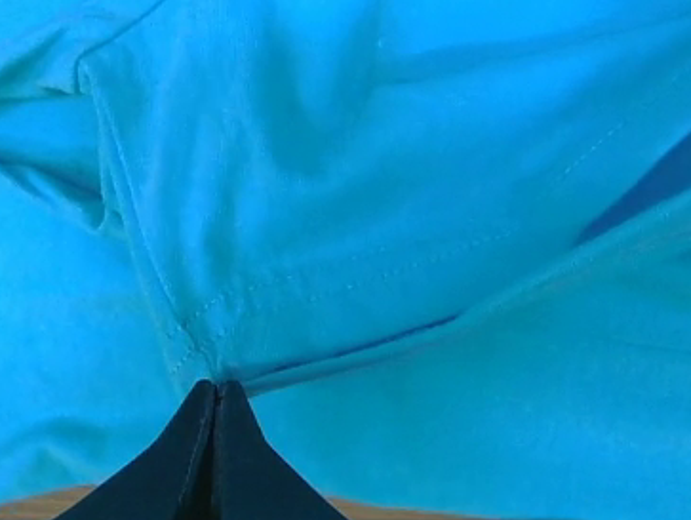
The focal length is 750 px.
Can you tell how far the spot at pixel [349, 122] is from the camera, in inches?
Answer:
6.1 in
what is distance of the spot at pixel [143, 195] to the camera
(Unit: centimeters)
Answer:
16.0 cm
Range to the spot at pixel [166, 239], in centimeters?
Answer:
16.2 cm
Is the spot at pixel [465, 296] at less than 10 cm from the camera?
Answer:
no
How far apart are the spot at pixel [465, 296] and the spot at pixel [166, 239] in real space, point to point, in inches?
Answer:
2.6 in
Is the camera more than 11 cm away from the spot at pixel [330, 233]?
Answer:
yes
